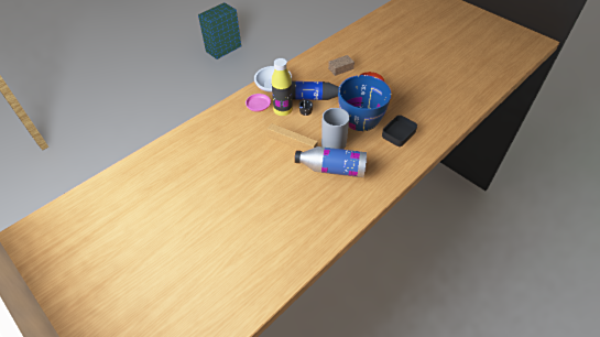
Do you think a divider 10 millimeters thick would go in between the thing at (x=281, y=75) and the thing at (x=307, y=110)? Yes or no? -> Yes
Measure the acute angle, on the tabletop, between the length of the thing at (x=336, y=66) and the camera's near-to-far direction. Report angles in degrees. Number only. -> 63
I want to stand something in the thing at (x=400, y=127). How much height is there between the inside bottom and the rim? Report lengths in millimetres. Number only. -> 19
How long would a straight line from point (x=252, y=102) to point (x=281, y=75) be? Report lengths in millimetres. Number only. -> 153
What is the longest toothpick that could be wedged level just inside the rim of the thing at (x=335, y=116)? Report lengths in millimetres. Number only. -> 57
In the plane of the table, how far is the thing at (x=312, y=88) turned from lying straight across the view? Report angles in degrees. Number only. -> 3
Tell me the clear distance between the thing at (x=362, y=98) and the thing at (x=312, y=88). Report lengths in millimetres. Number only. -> 21
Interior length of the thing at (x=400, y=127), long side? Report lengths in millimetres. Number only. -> 77
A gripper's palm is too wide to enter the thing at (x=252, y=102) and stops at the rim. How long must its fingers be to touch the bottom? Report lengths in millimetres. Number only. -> 9
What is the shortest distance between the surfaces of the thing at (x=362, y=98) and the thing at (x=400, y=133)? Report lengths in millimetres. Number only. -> 19
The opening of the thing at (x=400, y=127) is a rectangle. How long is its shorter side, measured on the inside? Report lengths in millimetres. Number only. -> 58
